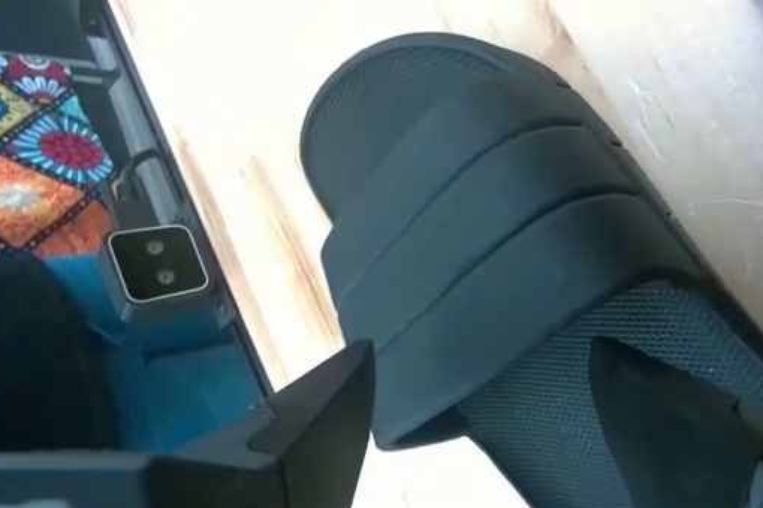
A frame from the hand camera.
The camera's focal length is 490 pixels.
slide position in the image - [540, 313]
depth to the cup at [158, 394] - No cup in view
